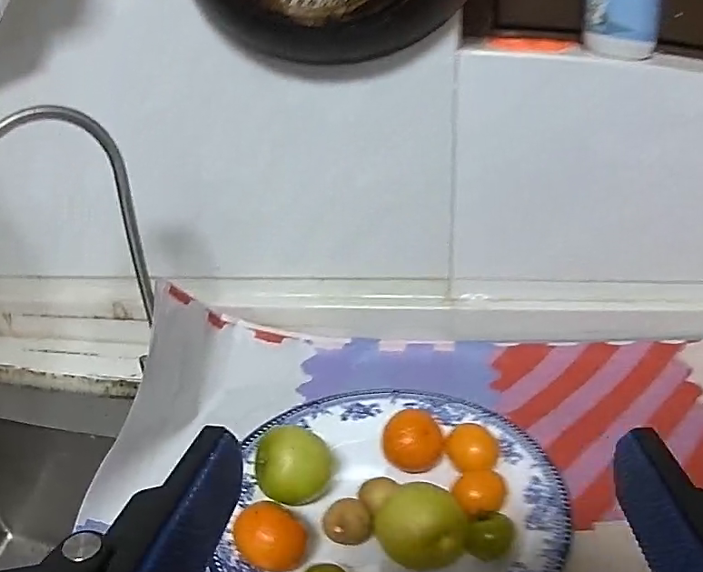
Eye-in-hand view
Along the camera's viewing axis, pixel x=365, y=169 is four hundred twenty-two millimetres out.
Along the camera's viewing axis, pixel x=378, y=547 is two hundred ninety-seven millimetres out.
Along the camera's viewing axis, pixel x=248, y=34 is three hundred sixty-two millimetres out.
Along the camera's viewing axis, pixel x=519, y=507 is three hundred seven millimetres out.
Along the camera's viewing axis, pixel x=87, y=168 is four hundred fifty-one millimetres out.
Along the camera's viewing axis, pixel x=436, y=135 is four hundred two millimetres out.
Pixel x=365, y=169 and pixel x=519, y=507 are two hundred sixty-seven millimetres apart.
